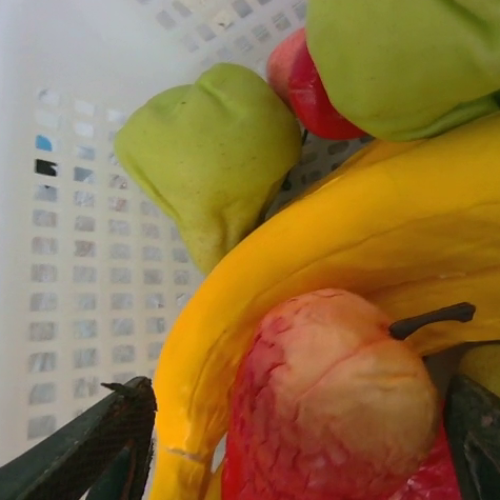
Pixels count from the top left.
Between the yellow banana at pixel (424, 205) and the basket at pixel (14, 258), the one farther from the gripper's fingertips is the basket.
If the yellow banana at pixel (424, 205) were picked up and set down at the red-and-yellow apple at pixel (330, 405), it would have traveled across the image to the left.
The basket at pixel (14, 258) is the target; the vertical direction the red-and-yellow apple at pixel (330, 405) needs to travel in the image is up.
